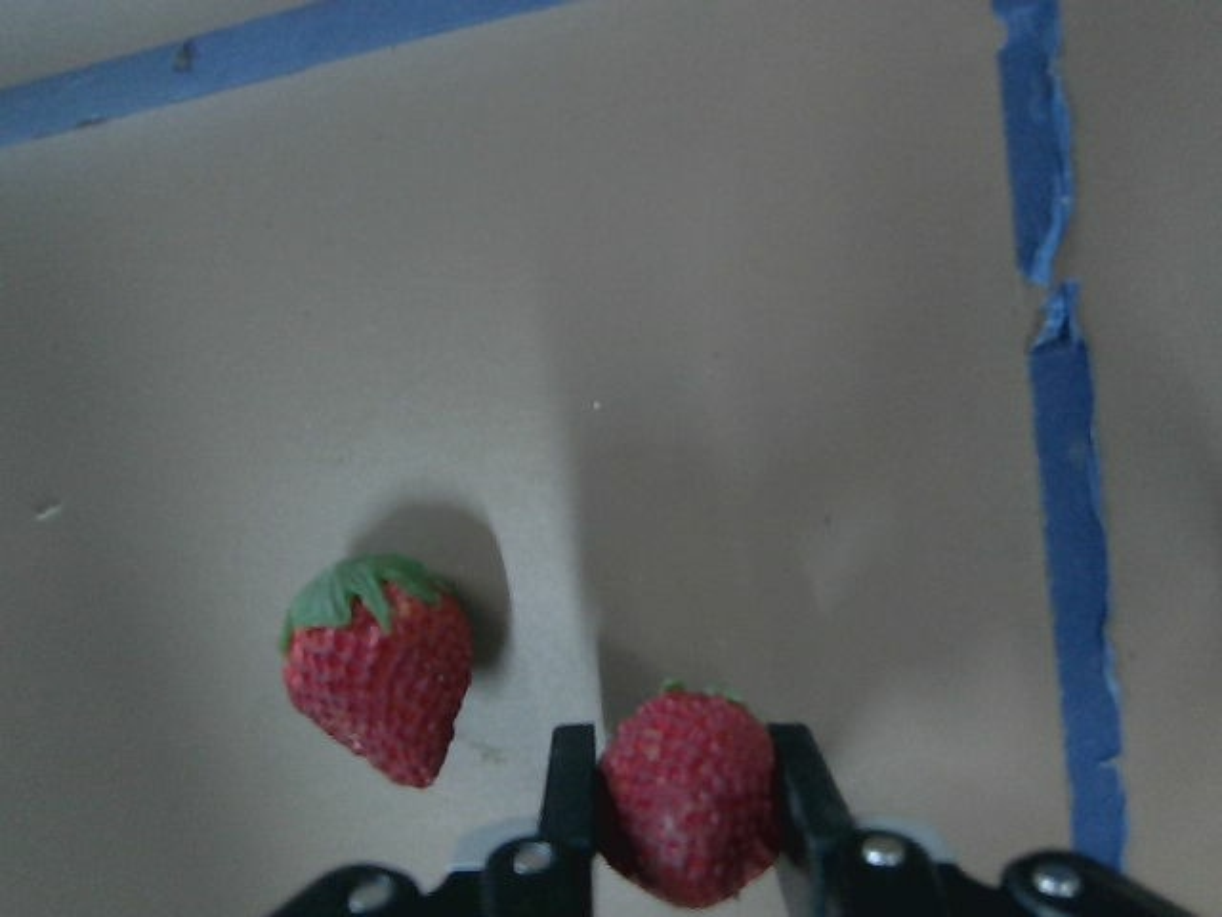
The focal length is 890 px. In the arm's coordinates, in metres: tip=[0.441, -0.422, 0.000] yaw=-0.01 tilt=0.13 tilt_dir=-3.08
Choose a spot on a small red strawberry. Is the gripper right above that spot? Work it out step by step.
Small red strawberry: pixel (375, 644)
Where the gripper would land: (680, 781)
Offset right in the image: about -0.047 m
Offset up in the image: about 0.031 m
Image right, in the arm's axes = (cos(yaw), sin(yaw)) = (cos(-0.01), sin(-0.01)) = (1.000, -0.010)
Image up, in the arm's axes = (-sin(yaw), cos(yaw)) = (0.010, 1.000)
Move = offset right * image right + offset up * image up = -0.047 * (1.000, -0.010) + 0.031 * (0.010, 1.000) = (-0.047, 0.031) m
Goal = tip + move = (0.441, -0.422) + (-0.047, 0.031) = (0.394, -0.391) m
Length of the move = sqrt((-0.047)^2 + 0.031^2) = 0.056 m
Lined up (within 0.02 m)? 0.056 >= 0.02, so no
